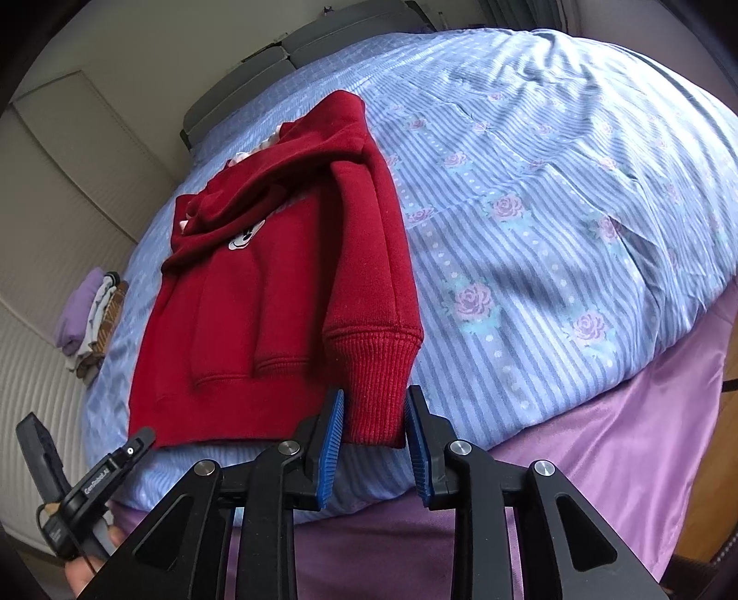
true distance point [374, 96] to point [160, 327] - 45 centimetres.
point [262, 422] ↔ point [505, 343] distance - 14 centimetres.
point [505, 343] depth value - 13 centimetres.
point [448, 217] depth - 17 centimetres.
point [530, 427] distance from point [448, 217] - 13 centimetres.
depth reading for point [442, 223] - 17 centimetres.
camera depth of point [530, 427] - 11 centimetres.
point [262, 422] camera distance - 16 centimetres.
